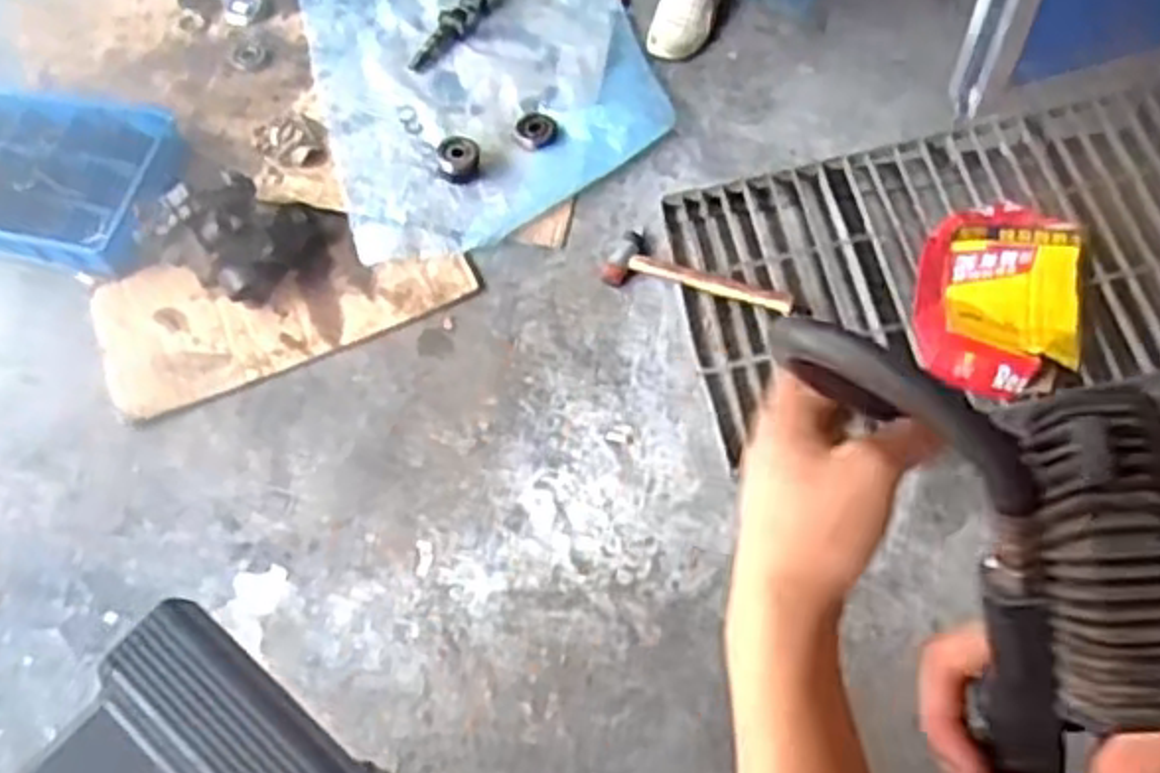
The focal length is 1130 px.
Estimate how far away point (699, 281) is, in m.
1.58
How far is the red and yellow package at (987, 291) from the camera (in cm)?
150.7
